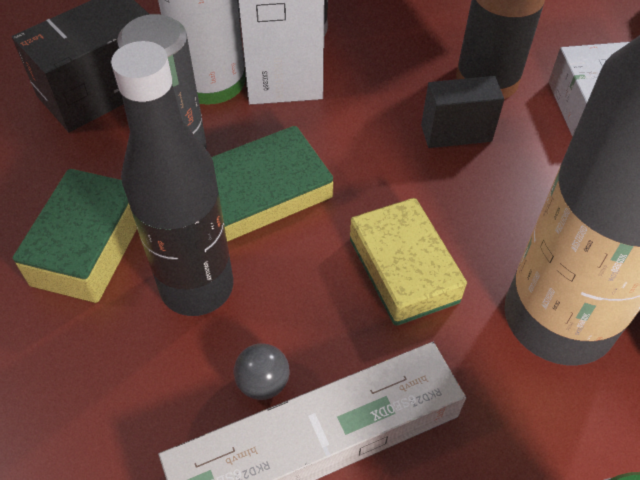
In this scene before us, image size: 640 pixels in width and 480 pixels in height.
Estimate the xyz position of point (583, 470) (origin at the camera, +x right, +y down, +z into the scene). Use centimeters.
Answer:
(18.1, 15.9, 49.6)

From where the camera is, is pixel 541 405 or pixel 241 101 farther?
pixel 241 101

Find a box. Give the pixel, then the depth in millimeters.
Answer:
[77, 59], 629 millimeters

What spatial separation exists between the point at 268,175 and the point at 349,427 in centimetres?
23.4

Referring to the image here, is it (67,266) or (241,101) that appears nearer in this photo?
(67,266)

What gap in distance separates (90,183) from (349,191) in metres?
0.219

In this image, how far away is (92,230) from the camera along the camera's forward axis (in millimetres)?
561

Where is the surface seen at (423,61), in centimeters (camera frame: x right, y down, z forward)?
(10.6, -18.3, 73.8)

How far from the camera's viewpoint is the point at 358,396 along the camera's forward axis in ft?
1.599

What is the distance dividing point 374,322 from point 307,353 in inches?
2.30

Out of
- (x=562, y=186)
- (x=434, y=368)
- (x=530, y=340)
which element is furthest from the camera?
(x=530, y=340)

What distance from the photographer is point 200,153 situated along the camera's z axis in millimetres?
454

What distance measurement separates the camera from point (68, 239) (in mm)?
556

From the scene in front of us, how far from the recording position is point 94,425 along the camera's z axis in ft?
1.681

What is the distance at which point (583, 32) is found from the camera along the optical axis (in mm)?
766

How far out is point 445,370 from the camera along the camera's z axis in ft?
1.636

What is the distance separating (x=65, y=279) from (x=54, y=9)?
0.377 meters

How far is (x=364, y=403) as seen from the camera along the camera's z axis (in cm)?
48.4
